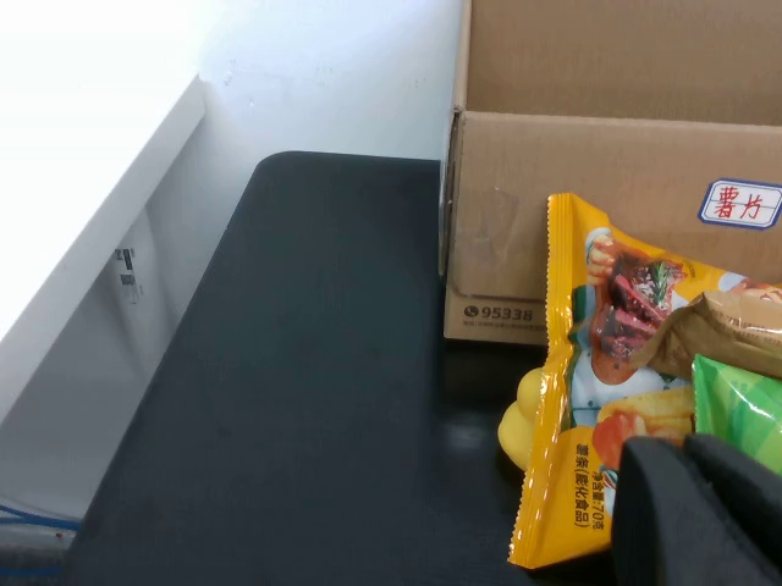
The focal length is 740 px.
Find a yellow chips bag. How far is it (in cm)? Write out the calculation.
Pixel: (615, 286)
Endpoints: (510, 561), (658, 248)
Size in pixels = sqrt((658 - 510)^2 + (561 - 248)^2) = 346 px
Physical size ≈ 16.1 cm
Depth = focal length * physical size / size in pixels = 740 * 16.1 / 346 = 34.4 cm
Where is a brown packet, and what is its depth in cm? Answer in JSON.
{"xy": [734, 329], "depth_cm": 27.1}
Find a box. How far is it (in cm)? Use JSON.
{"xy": [626, 104], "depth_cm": 55.9}
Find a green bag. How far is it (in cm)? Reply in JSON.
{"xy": [737, 402], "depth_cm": 26.2}
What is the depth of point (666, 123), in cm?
34.2
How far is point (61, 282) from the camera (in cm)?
41.3
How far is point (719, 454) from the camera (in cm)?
10.4
